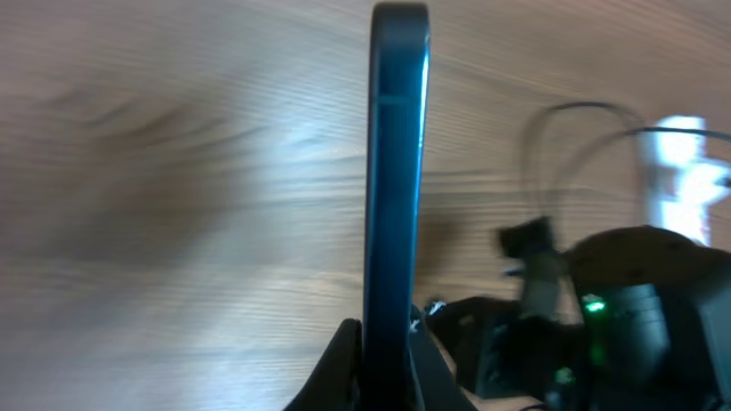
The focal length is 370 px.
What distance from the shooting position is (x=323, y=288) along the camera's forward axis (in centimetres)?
34.3

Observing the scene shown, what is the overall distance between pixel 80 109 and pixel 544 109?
1.400ft

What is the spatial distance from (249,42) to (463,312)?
0.872ft

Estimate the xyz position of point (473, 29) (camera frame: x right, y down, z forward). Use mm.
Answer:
(105, -174, 362)

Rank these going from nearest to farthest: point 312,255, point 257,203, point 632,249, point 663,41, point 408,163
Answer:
1. point 408,163
2. point 632,249
3. point 257,203
4. point 312,255
5. point 663,41

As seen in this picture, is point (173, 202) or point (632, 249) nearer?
point (632, 249)

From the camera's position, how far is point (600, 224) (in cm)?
47.4

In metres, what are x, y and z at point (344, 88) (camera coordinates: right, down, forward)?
(-0.019, -0.103, 0.322)

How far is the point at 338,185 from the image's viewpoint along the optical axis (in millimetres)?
334

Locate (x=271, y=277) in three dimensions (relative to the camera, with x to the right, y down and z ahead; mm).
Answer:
(-83, 62, 324)

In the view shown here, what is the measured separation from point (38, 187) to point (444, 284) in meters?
0.354

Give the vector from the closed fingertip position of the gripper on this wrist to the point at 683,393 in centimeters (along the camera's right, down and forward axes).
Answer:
(14.6, 5.2, 7.3)

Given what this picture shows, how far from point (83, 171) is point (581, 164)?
49.7cm

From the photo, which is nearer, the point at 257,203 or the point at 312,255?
the point at 257,203

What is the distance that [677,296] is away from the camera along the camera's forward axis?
0.154m

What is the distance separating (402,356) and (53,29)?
0.310 m

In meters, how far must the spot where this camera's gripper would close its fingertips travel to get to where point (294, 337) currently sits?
0.268

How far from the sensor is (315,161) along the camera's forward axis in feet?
1.058

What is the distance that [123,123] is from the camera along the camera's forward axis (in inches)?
10.46

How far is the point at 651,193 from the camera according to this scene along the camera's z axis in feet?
1.654

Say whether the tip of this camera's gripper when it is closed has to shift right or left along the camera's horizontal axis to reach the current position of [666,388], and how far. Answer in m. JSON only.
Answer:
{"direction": "right", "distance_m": 0.144}

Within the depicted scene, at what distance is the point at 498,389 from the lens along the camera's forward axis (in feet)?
0.840

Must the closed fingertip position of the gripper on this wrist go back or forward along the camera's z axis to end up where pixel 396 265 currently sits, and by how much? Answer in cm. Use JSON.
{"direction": "back", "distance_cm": 2.6}

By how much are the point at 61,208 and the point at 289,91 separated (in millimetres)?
185

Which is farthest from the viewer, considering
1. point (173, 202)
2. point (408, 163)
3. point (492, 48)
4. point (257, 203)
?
point (492, 48)

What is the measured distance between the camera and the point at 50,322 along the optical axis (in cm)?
26.7

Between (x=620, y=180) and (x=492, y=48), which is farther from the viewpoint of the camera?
(x=620, y=180)
